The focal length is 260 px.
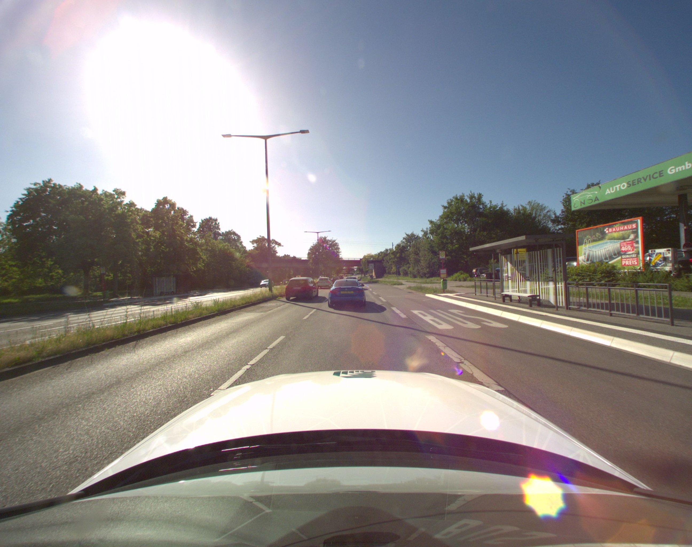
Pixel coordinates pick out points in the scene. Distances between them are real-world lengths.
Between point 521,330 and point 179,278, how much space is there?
54.2 m

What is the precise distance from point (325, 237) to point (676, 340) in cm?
6066

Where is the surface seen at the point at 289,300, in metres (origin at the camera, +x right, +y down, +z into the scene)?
(-4.26, 1.93, 17.95)

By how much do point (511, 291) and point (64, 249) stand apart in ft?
121

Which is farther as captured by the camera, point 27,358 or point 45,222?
point 45,222

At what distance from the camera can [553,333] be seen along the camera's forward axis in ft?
21.5

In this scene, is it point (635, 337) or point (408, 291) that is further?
point (408, 291)

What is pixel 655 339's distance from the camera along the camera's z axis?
509 centimetres

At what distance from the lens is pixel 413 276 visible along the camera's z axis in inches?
1982

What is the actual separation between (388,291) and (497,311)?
53.2ft

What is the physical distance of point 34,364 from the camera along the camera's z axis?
4611 millimetres

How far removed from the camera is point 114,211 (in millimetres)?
28423

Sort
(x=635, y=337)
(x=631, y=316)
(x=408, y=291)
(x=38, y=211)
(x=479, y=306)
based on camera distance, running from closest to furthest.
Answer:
(x=635, y=337)
(x=631, y=316)
(x=479, y=306)
(x=408, y=291)
(x=38, y=211)

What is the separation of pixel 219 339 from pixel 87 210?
36.1m

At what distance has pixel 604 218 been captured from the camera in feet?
116

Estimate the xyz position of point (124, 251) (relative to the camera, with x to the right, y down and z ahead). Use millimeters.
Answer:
(-22987, -2089, 26254)

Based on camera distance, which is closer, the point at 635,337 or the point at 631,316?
the point at 635,337

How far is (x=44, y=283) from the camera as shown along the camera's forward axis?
110 feet

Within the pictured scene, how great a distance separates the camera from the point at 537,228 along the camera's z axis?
109 feet

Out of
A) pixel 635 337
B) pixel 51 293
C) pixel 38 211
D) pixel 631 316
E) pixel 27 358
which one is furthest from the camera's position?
pixel 51 293

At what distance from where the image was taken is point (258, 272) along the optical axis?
2568 inches

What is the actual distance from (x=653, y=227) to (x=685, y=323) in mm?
41444

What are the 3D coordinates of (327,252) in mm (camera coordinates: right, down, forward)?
(-5540, -4491, 61021)
